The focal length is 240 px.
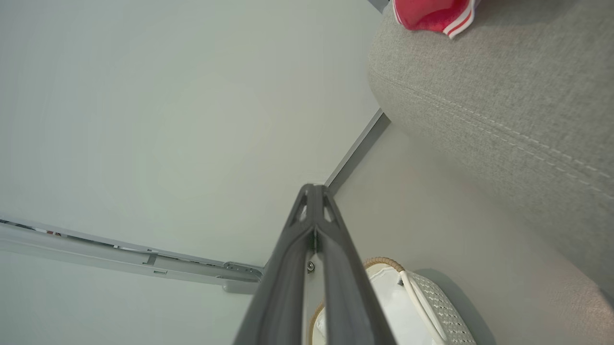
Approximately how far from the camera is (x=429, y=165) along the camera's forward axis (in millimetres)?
571

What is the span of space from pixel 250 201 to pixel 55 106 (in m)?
0.525

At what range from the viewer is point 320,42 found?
56.4 centimetres

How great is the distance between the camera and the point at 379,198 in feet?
2.198

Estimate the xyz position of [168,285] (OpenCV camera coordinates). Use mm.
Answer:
(-410, 338, 685)

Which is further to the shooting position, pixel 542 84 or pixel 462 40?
pixel 462 40

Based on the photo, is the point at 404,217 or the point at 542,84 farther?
the point at 404,217

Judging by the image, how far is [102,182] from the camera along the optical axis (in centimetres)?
61.9

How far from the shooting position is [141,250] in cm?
76.6

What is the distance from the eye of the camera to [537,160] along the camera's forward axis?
141mm

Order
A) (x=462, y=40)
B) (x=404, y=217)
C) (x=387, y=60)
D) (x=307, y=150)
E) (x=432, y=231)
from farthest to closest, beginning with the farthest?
(x=307, y=150) > (x=404, y=217) > (x=432, y=231) > (x=387, y=60) > (x=462, y=40)

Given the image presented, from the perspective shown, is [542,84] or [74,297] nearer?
[542,84]

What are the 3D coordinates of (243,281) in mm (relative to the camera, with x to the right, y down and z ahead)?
(-218, 380, 810)

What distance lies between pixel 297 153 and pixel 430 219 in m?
0.393

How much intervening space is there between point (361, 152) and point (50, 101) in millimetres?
827

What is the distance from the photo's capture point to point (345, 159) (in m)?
0.762

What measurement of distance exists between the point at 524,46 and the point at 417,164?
0.483 m

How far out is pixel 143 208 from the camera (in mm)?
694

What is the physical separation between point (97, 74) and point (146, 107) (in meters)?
0.110

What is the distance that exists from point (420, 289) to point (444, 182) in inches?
10.54

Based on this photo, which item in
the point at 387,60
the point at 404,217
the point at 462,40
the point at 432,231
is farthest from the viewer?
the point at 404,217

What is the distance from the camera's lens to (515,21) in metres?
0.150

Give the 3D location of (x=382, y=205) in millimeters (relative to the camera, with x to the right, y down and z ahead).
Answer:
(211, 94, 652)
